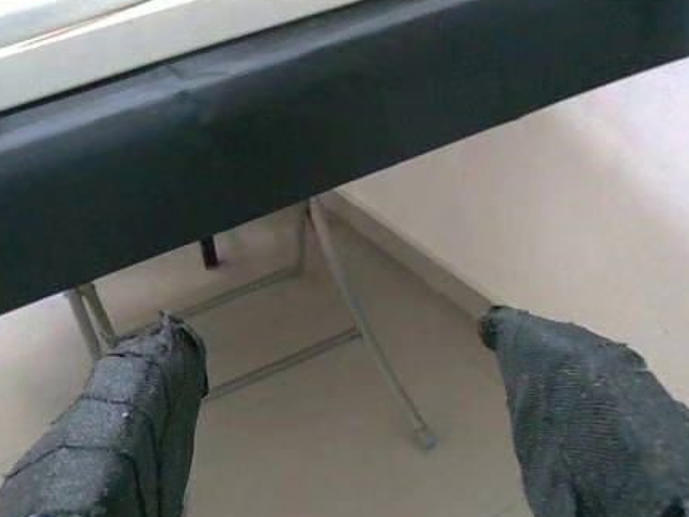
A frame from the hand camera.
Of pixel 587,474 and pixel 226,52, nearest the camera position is pixel 587,474.
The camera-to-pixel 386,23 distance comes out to 49.4 cm.
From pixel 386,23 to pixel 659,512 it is 47.6 cm.
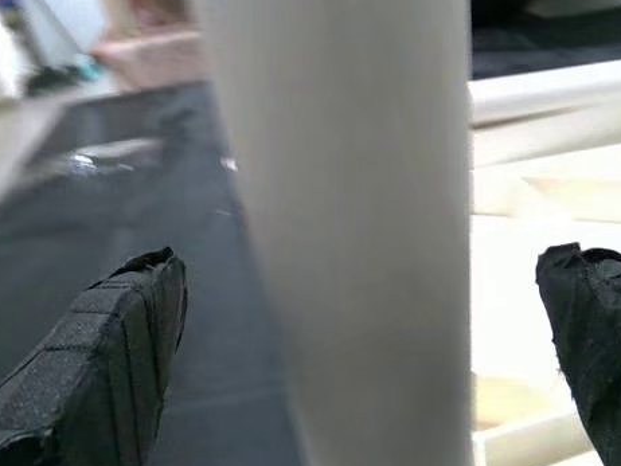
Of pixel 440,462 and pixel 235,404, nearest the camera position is pixel 440,462.
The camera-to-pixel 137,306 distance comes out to 8.2 cm.
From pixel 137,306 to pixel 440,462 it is 6.1 cm.
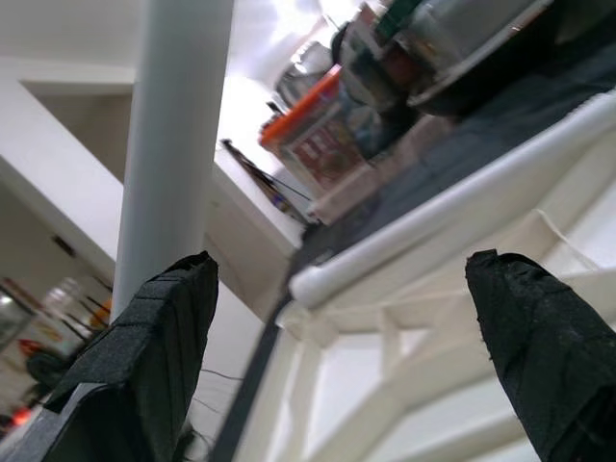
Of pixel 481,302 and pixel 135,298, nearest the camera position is pixel 135,298.
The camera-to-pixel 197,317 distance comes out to 9.0 cm.
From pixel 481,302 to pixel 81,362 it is 8.7 cm.
